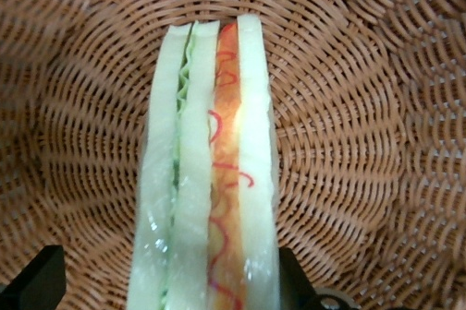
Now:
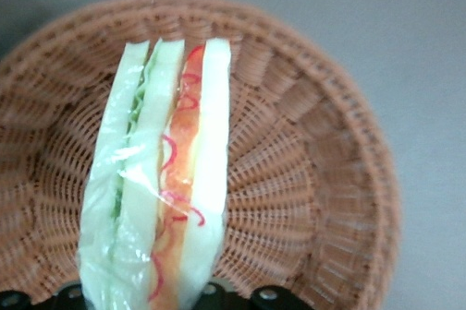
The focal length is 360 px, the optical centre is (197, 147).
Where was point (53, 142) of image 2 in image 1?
[55, 82]
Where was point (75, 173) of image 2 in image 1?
[88, 119]
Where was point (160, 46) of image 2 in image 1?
moved
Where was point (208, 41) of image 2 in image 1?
moved
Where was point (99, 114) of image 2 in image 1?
[112, 40]
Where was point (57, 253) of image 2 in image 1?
[76, 222]
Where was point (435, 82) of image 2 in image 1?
out of view
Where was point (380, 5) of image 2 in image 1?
out of view
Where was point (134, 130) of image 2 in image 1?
moved
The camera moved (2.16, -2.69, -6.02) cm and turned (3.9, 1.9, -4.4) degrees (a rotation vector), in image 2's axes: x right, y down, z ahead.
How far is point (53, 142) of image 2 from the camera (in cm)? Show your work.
Same point in image 1: (55, 82)
Lens distortion: small
Without the rotation = (55, 82) rotated by (-3.9, -1.9, 4.4) degrees = (47, 95)
Parallax in y = 95 − 142 = -47 px
Pixels from centre = 95 − 147 = -52 px
Depth = (focal length × move down − pixels from centre × move ahead) ÷ parallax = (360 × (-2.69) − (-52) × (-6.02)) ÷ (-47) = (-968.4 − 313.04) ÷ (-47) = -1281.44 ÷ (-47) = 27.3 cm
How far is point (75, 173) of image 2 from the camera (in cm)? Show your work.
Same point in image 1: (88, 119)
Lens distortion: small
Without the rotation = (88, 119) rotated by (-3.9, -1.9, 4.4) degrees = (77, 135)
Parallax in y = 135 − 173 = -38 px
Pixels from centre = 135 − 147 = -12 px
Depth = (focal length × move down − pixels from centre × move ahead) ÷ parallax = (360 × (-2.69) − (-12) × (-6.02)) ÷ (-38) = (-968.4 − 72.24) ÷ (-38) = -1040.64 ÷ (-38) = 27.4 cm
